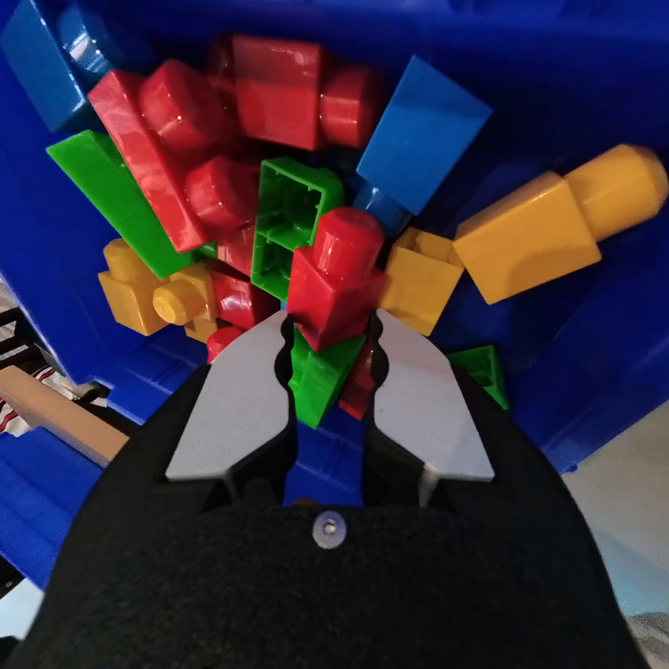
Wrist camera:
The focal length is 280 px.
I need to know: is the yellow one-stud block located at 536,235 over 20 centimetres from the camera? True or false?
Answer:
False
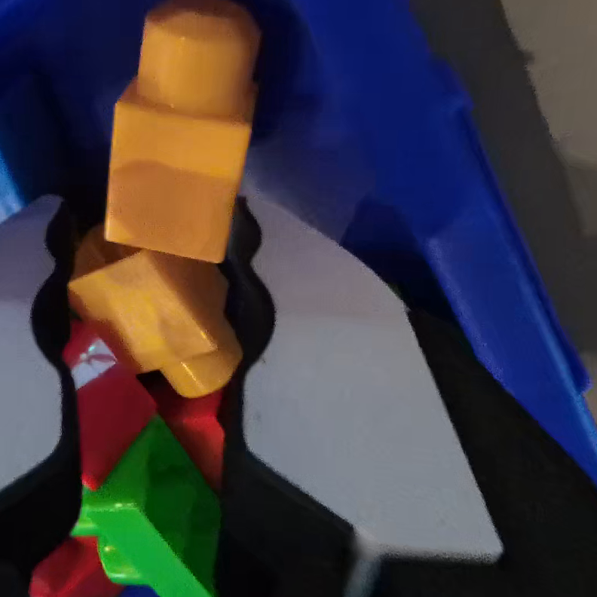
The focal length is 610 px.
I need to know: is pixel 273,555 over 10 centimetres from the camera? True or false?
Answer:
False
